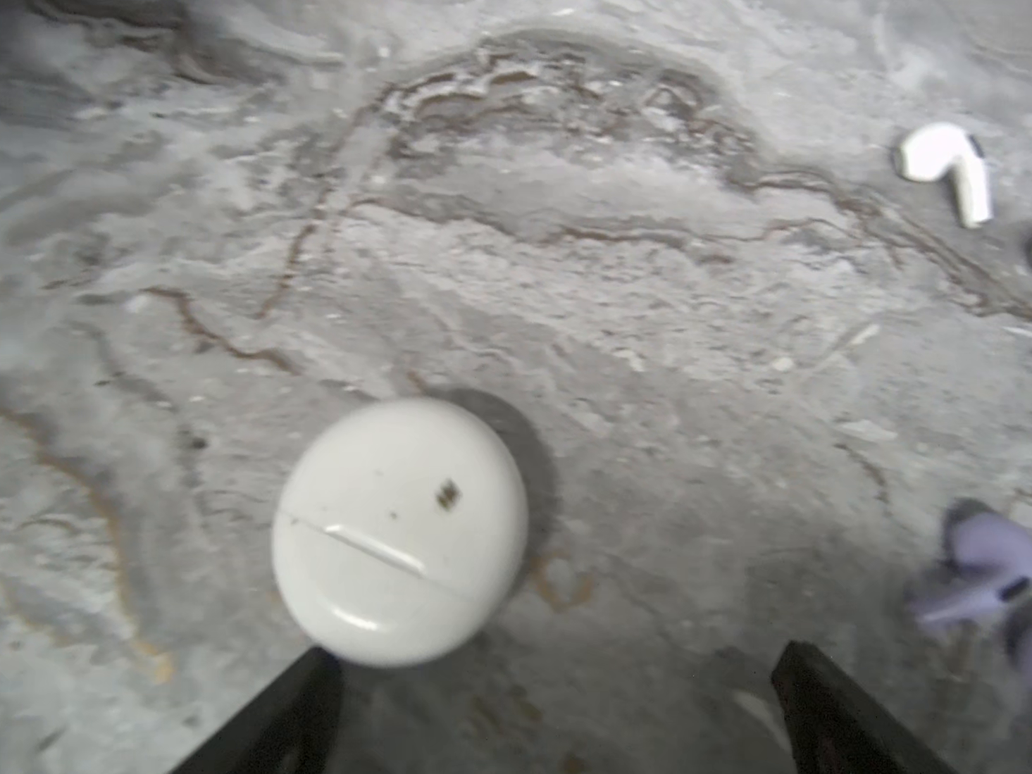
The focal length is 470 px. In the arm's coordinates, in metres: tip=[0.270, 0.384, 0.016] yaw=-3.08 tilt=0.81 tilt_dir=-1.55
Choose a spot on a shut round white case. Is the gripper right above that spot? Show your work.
Shut round white case: at (399, 531)
Where the gripper would land: (555, 666)
Error right in the image ≈ -0.030 m
Error up in the image ≈ 0.025 m
Image right, in the arm's axes = (cos(yaw), sin(yaw)) = (cos(-3.08), sin(-3.08)) = (-0.998, -0.062)
Image up, in the arm's axes = (-sin(yaw), cos(yaw)) = (0.062, -0.998)
Move = error right · image right + error up · image up = -0.030 · (-0.998, -0.062) + 0.025 · (0.062, -0.998) = (0.031, -0.023) m
Goal = tip + move = (0.270, 0.384) + (0.031, -0.023) = (0.301, 0.361) m
Distance to move = √(0.031² + (-0.023)²) = 0.039 m
Lined up (within 0.02 m)? 0.039 ≥ 0.02, so no
